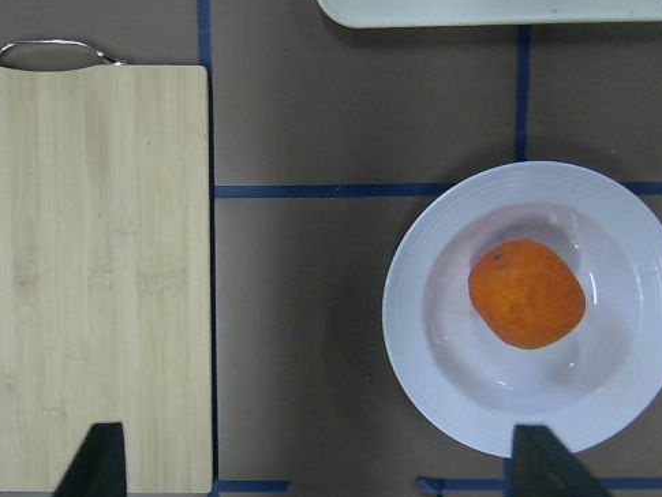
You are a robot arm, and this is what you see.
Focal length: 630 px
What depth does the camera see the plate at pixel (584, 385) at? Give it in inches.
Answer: 19.2
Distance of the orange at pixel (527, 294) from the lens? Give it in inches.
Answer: 16.9
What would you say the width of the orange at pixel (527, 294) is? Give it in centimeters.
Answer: 6.6
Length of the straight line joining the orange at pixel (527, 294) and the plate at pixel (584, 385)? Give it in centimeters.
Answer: 12.1
